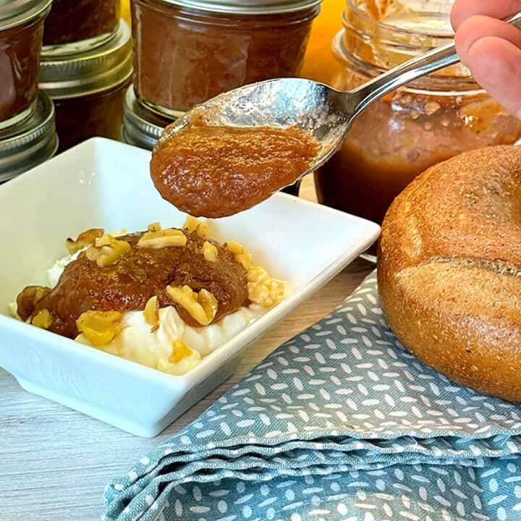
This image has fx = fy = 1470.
Work out how far the caramel-colored spread seen at (137, 282) is from the camera's viewpoint. Answer in mm. Reply in plain English.
=> The caramel-colored spread seen at (137, 282) has a depth from the camera of 514mm.
Please compare the white cream cheese and the metal jar lid seen at (89, 68) and say which is nearer to the camera. Reply in plain English.
=> Weighing the white cream cheese against the metal jar lid seen at (89, 68) for camera distance, the nearer is the white cream cheese.
what is distance of the jar rim seen at (414, 85) to the camera
Answer in mm. Reply in plain English.
=> In this image, the depth of the jar rim seen at (414, 85) is roughly 592mm.
What's the camera depth reading for pixel (360, 61), in mm? Reply in plain English.
=> Looking through the camera, pixel (360, 61) is about 607mm away.
camera to pixel (161, 247) distance pls
Answer in mm. Reply in plain English.
=> Seen from the camera, pixel (161, 247) lies at a depth of 531mm.
